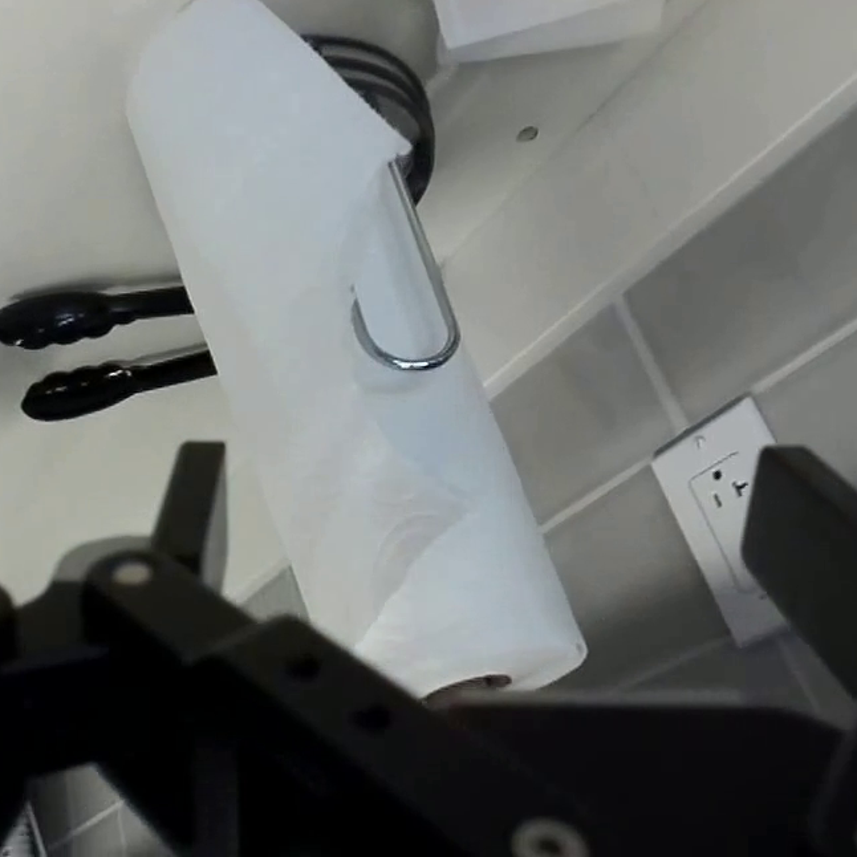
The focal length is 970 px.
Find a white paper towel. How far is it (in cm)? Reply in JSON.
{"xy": [402, 520], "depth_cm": 36.6}
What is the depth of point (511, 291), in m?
0.657
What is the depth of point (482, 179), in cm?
64.5
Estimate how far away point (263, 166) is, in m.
0.419
